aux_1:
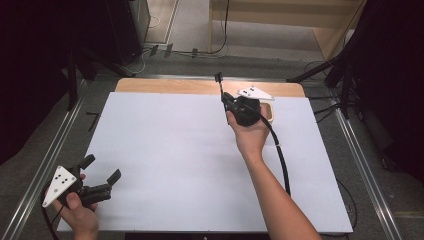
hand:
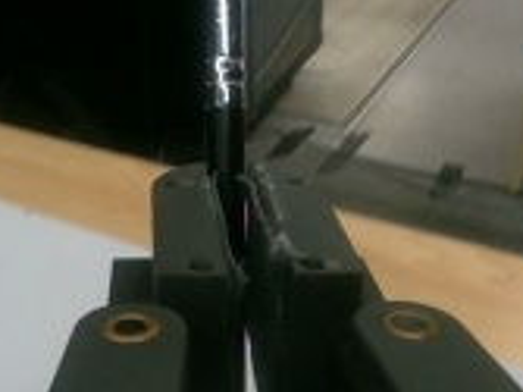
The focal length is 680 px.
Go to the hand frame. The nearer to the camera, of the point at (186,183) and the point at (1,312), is the point at (186,183).
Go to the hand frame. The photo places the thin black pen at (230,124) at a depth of 0.100 meters.
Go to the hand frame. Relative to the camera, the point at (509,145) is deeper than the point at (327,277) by 1.701 meters.
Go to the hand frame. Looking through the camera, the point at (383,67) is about 2.180 meters away.
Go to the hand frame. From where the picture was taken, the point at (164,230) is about 0.089 meters away.
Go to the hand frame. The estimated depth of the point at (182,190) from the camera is 0.100 meters.
